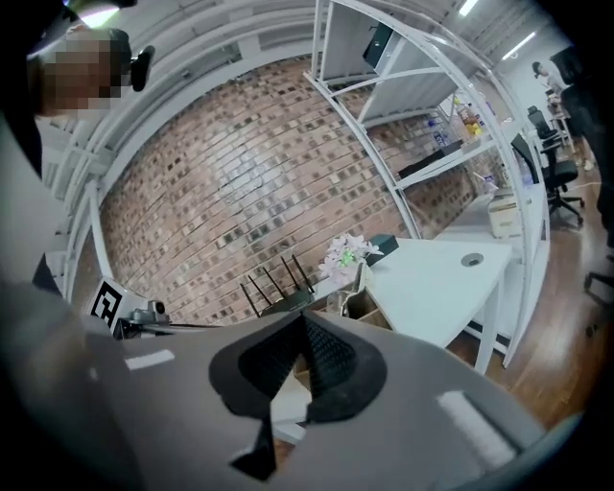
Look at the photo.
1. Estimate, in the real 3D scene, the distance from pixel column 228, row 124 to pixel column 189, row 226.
68.8 centimetres
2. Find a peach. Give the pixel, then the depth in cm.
no peach in view
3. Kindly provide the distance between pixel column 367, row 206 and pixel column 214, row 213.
85.5 centimetres
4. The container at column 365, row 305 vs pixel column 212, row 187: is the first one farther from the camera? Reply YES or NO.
NO
